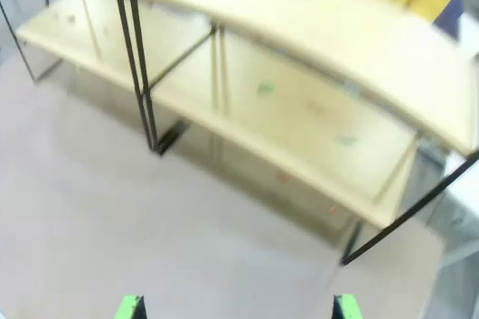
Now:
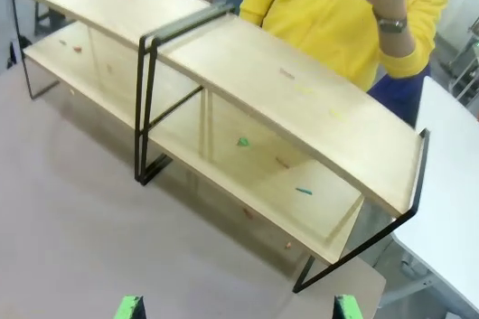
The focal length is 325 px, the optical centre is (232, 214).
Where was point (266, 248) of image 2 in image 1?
[306, 215]
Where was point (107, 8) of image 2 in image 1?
out of view
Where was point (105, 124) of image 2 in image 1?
[113, 95]
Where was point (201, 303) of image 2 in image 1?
[232, 284]
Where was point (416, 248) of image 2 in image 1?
[475, 204]
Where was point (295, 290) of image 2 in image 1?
[342, 263]
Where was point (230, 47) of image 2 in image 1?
out of view
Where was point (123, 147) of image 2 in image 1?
[134, 117]
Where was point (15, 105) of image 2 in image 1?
[18, 91]
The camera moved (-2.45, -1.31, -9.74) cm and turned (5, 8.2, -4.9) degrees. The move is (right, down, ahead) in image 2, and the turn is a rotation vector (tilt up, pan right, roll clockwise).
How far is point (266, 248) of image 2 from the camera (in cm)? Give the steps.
Same point in image 1: (306, 215)
Lens distortion: small
With the camera's turn undone = (306, 215) rotated by (-5, -8.2, 4.9) degrees = (257, 247)
Disparity in x = 257 - 266 = -9 px, too small to triangulate
Depth ≈ 68.6 cm
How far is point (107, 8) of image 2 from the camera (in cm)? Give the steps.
Same point in image 1: out of view, so can't triangulate
Depth ≈ 42.6 cm
